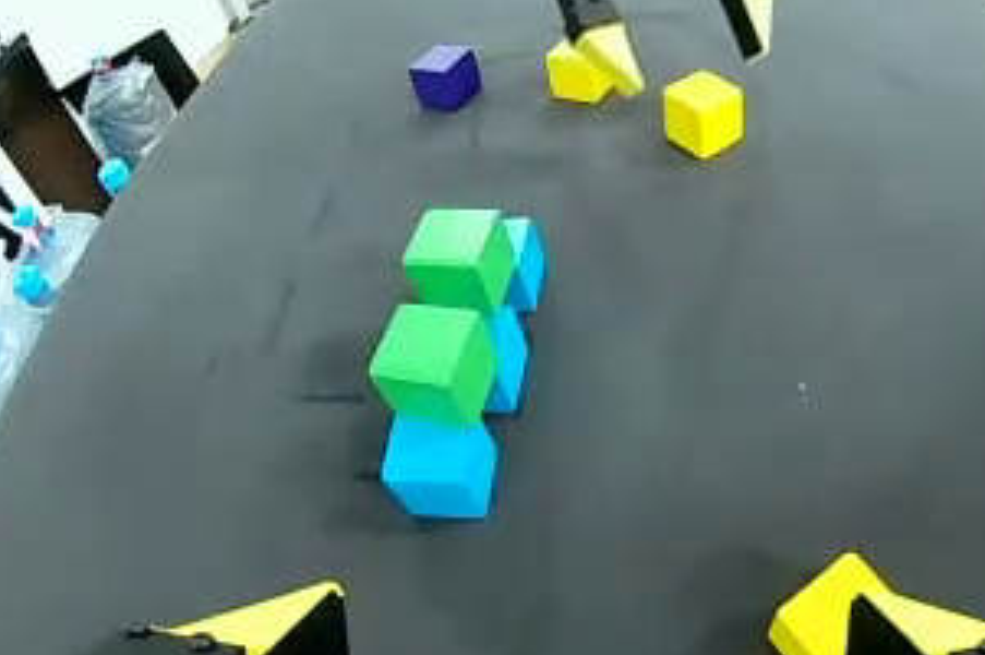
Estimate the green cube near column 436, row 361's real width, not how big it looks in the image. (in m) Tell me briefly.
Something like 0.040 m.
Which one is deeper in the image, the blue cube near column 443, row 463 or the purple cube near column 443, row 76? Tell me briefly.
The purple cube.
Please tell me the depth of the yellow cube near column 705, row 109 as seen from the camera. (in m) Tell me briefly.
It's roughly 0.321 m from the lens.
